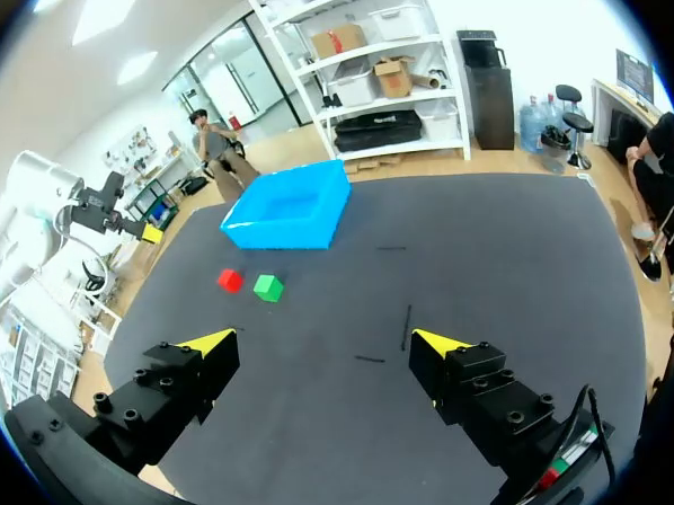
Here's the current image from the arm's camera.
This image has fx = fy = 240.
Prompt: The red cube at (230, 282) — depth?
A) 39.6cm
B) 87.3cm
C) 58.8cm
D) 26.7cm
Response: A) 39.6cm

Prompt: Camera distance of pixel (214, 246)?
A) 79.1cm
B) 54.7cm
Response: B) 54.7cm

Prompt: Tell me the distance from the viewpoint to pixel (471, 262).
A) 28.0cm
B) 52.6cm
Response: A) 28.0cm

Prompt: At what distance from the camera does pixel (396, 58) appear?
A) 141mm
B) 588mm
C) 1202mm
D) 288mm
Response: C) 1202mm

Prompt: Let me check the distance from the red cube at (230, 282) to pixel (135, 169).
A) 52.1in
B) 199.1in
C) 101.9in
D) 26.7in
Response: B) 199.1in

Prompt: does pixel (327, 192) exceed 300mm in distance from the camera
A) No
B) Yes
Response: B) Yes

